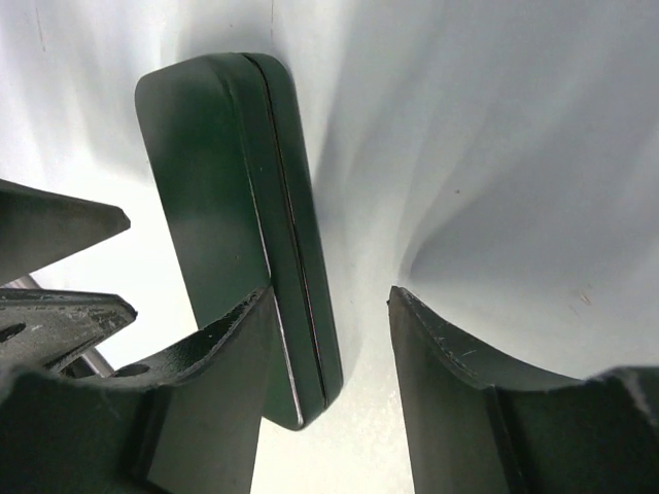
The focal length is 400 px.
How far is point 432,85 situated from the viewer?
0.398ft

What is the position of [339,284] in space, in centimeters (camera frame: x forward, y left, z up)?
(17.5, -0.2, -1.5)

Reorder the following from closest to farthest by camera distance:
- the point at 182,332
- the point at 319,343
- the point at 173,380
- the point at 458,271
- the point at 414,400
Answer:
the point at 173,380
the point at 414,400
the point at 458,271
the point at 319,343
the point at 182,332

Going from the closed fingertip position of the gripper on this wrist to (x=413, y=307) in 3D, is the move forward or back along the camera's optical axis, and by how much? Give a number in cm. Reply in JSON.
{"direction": "back", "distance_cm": 3.0}

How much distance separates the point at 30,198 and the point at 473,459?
0.736 feet

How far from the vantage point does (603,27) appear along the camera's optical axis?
93 millimetres

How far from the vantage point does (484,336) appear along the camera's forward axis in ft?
0.46

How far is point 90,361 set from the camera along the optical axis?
1.513 feet

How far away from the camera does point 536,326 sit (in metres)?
0.13

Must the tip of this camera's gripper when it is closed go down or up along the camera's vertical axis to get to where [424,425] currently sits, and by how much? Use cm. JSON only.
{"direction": "down", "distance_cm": 2.5}

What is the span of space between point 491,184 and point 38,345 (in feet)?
0.56

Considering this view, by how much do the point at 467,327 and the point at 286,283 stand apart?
0.07 meters

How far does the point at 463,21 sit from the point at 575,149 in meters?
0.05

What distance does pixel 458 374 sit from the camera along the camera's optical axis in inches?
2.84

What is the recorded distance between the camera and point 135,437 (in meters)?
0.05

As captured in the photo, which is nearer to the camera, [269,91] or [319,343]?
[269,91]

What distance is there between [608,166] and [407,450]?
0.482ft

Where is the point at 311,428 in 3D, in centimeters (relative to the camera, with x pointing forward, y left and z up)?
(22.7, 1.3, -10.1)

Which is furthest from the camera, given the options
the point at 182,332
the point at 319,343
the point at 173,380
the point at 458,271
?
the point at 182,332

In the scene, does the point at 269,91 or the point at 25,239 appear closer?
the point at 269,91

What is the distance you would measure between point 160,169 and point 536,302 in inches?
6.23

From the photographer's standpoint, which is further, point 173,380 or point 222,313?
point 222,313

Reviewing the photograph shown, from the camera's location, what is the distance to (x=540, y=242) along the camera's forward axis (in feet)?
0.39

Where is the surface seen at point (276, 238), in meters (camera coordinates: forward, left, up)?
(0.154, 0.022, 0.004)

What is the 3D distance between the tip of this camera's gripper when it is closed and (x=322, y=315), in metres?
0.03

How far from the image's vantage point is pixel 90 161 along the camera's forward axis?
0.28m

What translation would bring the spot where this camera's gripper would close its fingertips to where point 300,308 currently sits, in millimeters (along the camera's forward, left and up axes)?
(17, 13, -7)
